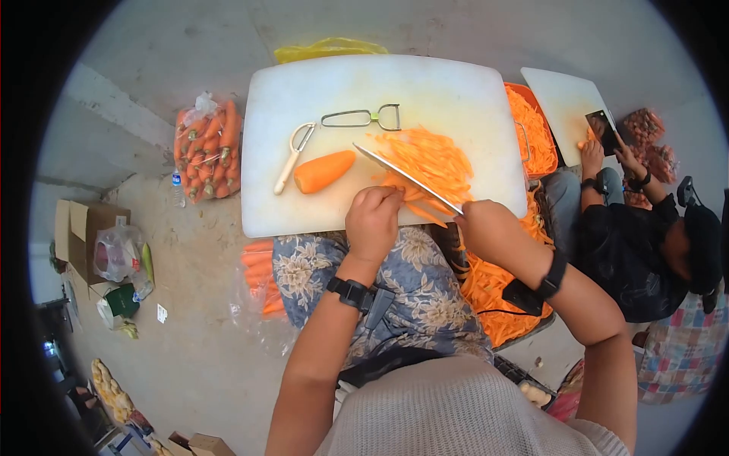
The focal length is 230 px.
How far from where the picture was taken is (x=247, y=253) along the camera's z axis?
1.964 feet

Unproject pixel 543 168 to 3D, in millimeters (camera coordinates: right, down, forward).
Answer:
(462, -212, 542)

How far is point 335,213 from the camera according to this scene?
38.6 cm

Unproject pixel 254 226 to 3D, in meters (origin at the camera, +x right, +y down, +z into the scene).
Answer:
(-0.234, -0.027, 0.372)

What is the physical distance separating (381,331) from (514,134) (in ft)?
1.623

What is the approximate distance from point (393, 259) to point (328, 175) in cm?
17.6

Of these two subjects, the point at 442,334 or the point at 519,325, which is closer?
the point at 442,334

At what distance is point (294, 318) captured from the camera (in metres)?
0.406

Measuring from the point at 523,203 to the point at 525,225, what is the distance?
0.222 m

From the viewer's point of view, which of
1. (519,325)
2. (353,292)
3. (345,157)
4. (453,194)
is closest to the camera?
(353,292)

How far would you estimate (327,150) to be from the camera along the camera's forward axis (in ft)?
1.239

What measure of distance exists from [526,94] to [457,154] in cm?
44.5

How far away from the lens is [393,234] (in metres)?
0.359

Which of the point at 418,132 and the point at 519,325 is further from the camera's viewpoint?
the point at 519,325

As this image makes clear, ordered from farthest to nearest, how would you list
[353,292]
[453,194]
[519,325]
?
[519,325], [453,194], [353,292]

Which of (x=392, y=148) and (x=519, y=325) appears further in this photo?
(x=519, y=325)

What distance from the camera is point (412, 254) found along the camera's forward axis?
1.334 feet

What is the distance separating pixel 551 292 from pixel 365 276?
0.854ft

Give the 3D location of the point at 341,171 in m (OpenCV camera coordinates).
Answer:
(-0.072, -0.116, 0.371)

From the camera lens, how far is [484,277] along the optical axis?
0.591 metres

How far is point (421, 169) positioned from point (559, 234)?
21.09 inches

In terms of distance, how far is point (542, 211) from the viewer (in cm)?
62.7

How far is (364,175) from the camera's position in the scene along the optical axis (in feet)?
1.255
